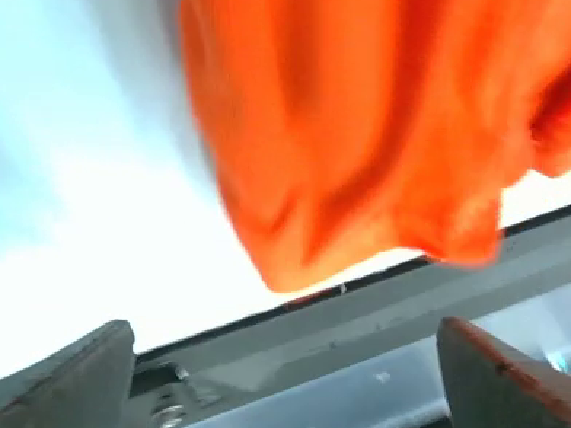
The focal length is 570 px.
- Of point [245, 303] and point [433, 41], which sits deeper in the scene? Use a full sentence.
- Between point [245, 303] and point [433, 41], the more distant from the lens is point [245, 303].
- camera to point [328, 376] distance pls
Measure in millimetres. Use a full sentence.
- Relative to the camera, point [328, 376] sits at a depth of 349 millimetres.
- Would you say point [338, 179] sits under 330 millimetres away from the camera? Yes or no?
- yes
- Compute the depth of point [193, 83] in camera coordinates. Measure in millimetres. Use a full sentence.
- Relative to the camera, point [193, 83] sits at a depth of 108 millimetres.
